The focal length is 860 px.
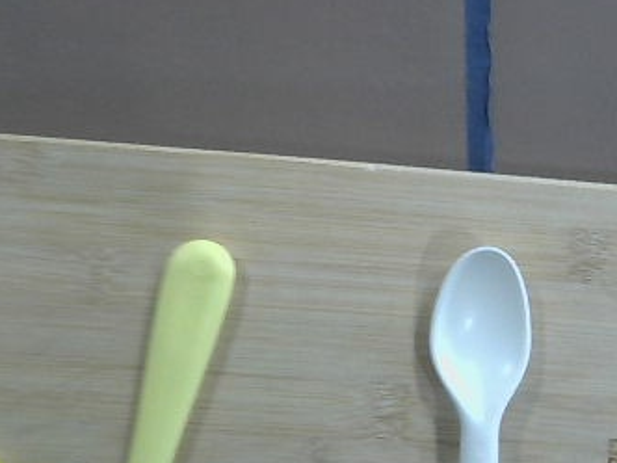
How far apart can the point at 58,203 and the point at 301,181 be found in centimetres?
8.1

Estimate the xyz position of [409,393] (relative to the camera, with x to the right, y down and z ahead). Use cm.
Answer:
(3.4, 5.4, 29.3)

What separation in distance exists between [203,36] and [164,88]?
0.02 meters

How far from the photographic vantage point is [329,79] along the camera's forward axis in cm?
30.7

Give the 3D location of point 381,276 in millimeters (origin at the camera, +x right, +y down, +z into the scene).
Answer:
(25, 15, 292)

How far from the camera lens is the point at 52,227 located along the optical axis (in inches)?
11.48

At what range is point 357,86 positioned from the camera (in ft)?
1.01

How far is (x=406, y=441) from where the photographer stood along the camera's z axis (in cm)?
29.3

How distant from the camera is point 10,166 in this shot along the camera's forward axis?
0.29m

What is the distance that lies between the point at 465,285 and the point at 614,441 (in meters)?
0.07

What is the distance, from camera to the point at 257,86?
307 mm

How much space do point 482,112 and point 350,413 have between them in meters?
0.12

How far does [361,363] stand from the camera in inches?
11.53

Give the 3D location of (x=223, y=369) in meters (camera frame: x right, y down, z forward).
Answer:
(-0.028, 0.045, 0.292)

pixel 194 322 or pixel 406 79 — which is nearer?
pixel 194 322

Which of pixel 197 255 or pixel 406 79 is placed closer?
pixel 197 255

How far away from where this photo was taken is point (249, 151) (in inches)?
12.09

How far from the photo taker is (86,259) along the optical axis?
0.29 metres

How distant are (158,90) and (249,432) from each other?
0.12 metres

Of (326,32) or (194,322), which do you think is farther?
(326,32)
